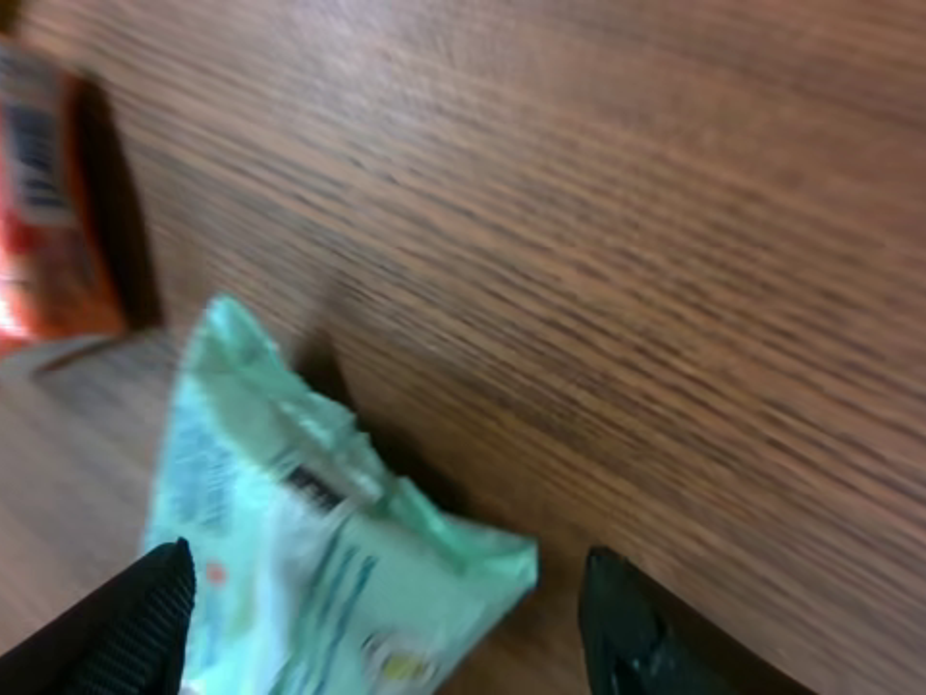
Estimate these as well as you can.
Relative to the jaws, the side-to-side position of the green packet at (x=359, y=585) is 0.4 cm left.
